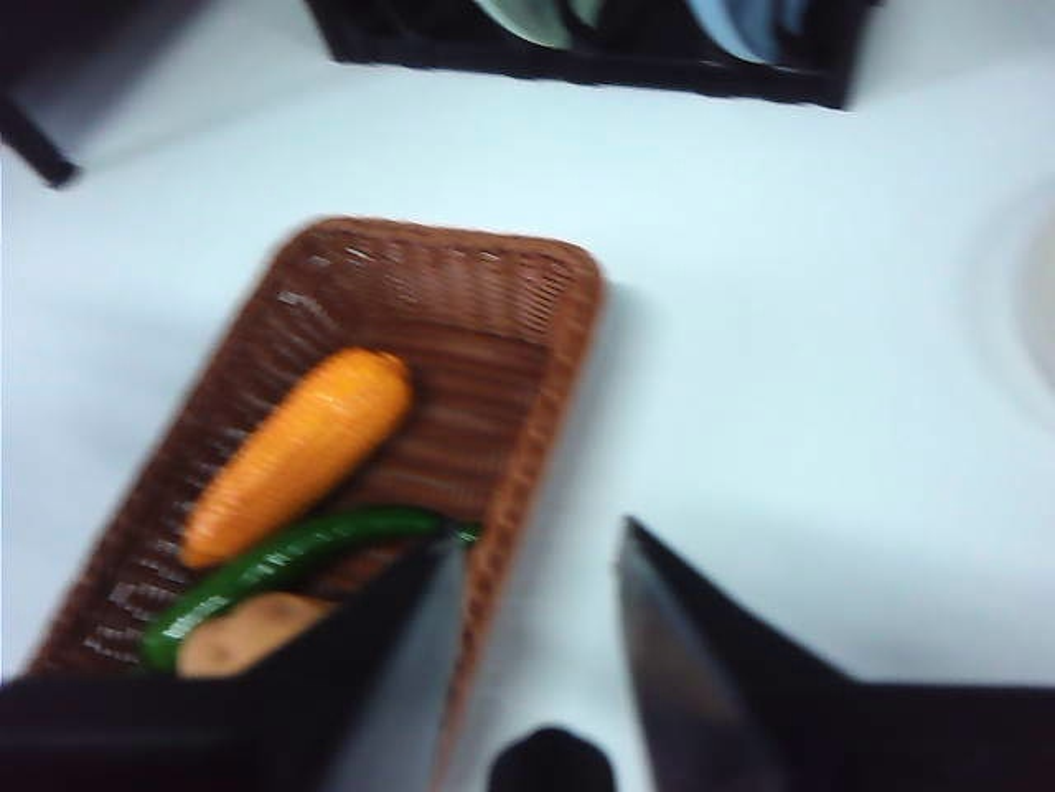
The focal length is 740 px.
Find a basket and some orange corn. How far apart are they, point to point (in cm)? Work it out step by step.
Basket: pixel (488, 314), depth ~ 42.4 cm
Orange corn: pixel (350, 403), depth ~ 36.9 cm
Gap in the image plane ~ 8.2 cm
Depth gap = 42.4 - 36.9 = 5.5 cm
Straight-line distance = sqrt(gap in the image plane**2 + depth gap**2) = sqrt(8.2**2 + 5.5**2) = 9.9 cm
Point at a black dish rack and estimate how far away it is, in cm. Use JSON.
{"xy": [647, 42], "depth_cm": 52.6}
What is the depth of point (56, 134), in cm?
64.3
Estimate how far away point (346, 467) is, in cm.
38.0
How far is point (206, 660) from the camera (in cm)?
30.7
